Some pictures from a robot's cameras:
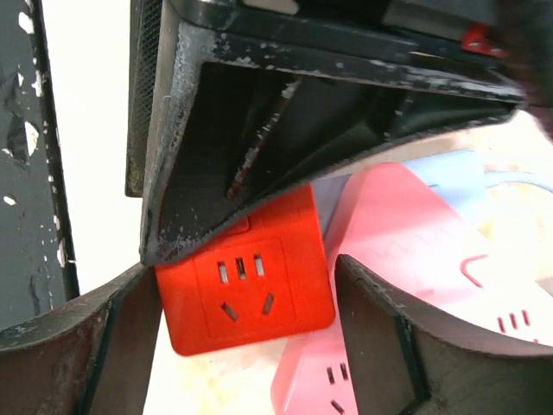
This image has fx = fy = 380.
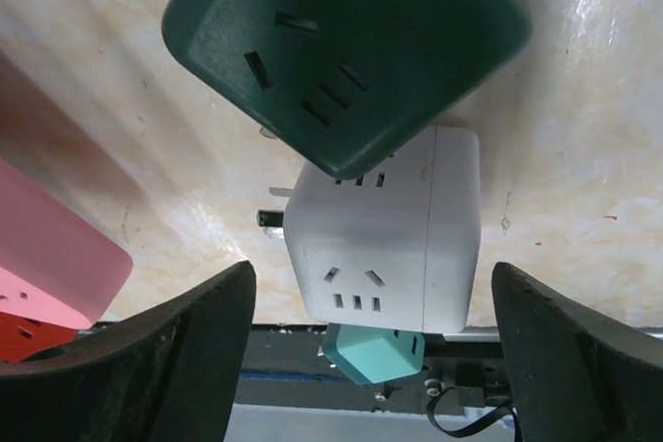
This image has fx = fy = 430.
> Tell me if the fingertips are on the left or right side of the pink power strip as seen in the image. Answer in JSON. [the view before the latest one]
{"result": "left"}
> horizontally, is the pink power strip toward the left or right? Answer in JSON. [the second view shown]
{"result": "left"}
